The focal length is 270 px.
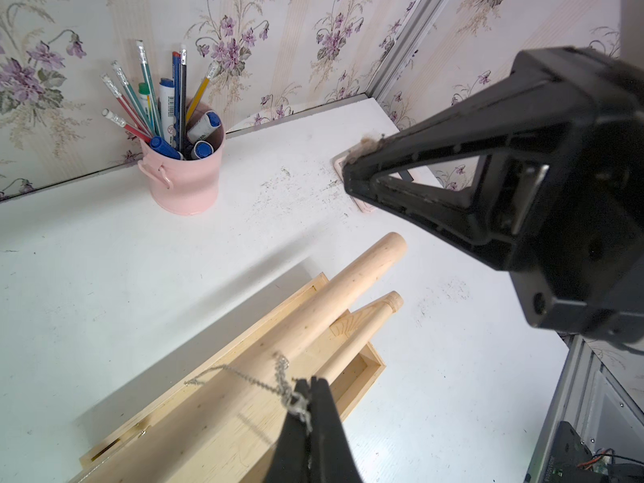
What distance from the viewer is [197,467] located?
0.927ft

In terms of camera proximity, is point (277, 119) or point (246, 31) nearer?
point (246, 31)

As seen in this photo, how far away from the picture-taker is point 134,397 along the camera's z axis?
0.284 meters

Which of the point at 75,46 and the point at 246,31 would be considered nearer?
the point at 75,46

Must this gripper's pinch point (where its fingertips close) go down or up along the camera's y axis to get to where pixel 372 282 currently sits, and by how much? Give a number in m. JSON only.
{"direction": "up", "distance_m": 0.026}

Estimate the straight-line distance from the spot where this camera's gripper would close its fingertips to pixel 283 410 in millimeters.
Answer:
285

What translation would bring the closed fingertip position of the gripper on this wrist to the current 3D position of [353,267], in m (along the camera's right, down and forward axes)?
(0.022, -0.035, 0.069)

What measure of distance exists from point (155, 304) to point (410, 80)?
2.295 ft

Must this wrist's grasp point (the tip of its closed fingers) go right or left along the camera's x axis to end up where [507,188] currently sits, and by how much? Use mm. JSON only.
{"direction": "right", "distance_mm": 74}

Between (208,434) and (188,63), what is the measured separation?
0.402 meters

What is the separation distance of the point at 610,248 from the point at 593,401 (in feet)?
2.420

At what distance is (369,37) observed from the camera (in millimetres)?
562

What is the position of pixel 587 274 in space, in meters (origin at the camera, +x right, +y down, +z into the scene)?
(0.085, 0.010, 0.090)

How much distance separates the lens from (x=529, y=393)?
20.29 inches

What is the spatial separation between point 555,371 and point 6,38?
918mm

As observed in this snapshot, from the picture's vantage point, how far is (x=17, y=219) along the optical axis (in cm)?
30.1

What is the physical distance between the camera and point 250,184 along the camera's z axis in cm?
44.6

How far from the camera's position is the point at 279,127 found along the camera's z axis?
1.718 feet

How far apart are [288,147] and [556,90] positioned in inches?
18.05

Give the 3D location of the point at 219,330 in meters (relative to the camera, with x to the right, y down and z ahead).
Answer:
(-0.131, 0.107, 0.344)

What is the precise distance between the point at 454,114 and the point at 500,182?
3.0 centimetres

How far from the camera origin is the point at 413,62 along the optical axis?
0.645 meters

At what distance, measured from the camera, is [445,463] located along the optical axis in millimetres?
398

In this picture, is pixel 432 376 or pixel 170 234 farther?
pixel 432 376

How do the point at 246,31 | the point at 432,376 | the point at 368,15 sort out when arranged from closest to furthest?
the point at 246,31 → the point at 432,376 → the point at 368,15

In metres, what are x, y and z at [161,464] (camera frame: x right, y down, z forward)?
(-0.058, 0.075, 0.096)

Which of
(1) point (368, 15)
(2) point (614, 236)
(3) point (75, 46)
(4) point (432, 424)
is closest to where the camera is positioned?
(2) point (614, 236)
